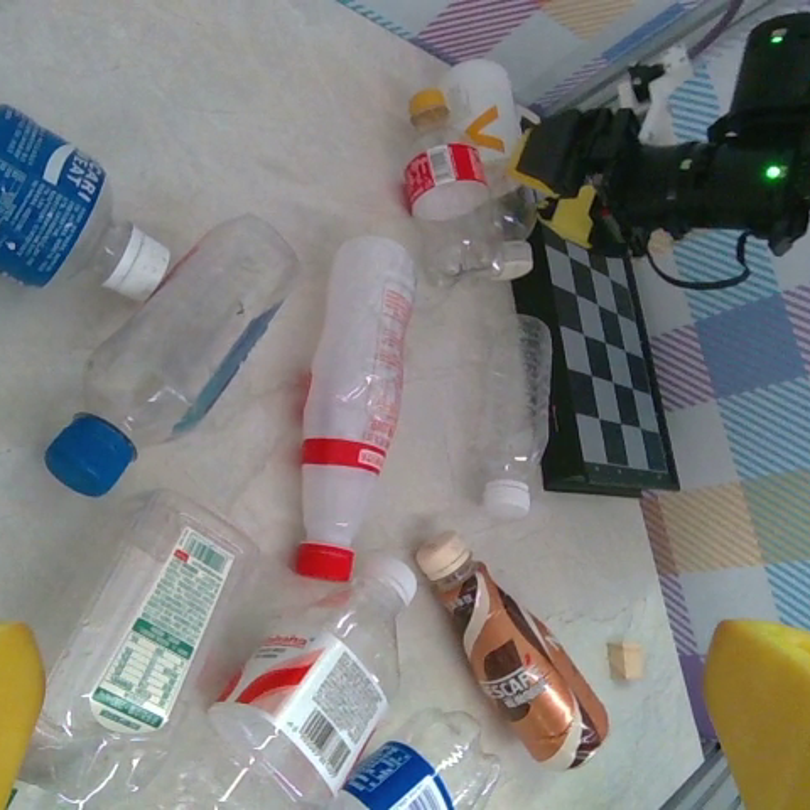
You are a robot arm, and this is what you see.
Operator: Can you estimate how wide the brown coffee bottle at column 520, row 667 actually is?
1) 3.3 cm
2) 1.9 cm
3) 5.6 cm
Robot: 3) 5.6 cm
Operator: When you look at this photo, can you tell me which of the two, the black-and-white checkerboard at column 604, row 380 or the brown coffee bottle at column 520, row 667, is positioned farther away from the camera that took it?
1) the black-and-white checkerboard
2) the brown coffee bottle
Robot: 1) the black-and-white checkerboard
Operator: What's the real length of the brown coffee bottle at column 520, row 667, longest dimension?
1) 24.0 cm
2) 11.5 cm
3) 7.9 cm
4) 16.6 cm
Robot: 4) 16.6 cm
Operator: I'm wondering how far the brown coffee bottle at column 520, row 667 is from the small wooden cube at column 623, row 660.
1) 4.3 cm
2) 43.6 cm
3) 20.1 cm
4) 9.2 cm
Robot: 3) 20.1 cm
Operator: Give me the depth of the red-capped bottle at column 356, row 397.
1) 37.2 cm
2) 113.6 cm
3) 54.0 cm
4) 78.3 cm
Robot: 1) 37.2 cm
